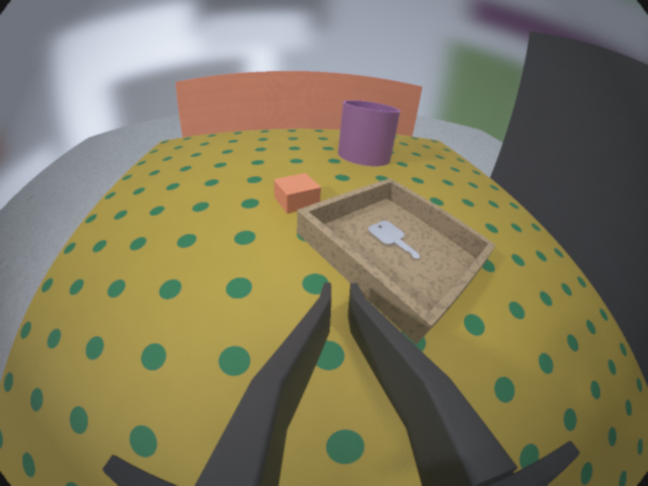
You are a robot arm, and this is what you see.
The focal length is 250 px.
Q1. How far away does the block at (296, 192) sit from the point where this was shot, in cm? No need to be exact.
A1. about 22 centimetres

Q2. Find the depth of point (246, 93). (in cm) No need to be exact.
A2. about 51 centimetres

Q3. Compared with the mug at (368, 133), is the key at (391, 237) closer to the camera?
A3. yep

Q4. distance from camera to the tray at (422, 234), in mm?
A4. about 216 millimetres

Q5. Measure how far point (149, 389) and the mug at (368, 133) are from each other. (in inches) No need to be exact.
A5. about 13 inches

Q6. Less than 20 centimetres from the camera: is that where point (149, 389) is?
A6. yep

